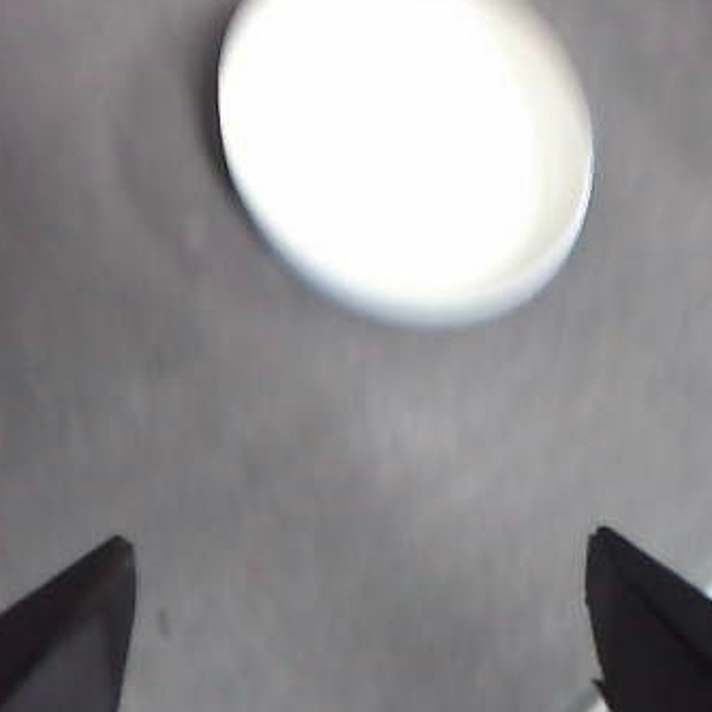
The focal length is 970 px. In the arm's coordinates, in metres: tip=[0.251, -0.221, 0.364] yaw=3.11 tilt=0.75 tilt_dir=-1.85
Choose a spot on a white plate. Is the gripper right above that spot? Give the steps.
White plate: at (409, 129)
Going straight down, the gripper lands at: (201, 660)
Offset right in the picture ~ 0.095 m
Offset up in the picture ~ 0.268 m
Picture right, in the arm's axes = (cos(yaw), sin(yaw)) = (cos(3.11), sin(3.11)) = (-1.000, 0.032)
Picture up, in the arm's axes = (-sin(yaw), cos(yaw)) = (-0.032, -1.000)
Move = offset right * picture right + offset up * picture up = 0.095 * (-1.000, 0.032) + 0.268 * (-0.032, -1.000) = (-0.104, -0.265) m
Goal = tip + move = (0.251, -0.221) + (-0.104, -0.265) = (0.147, -0.486) m
Length of the move = sqrt((-0.104)**2 + (-0.265)**2) = 0.285 m
Lined up (within 0.02 m)? 0.285 >= 0.02, so no
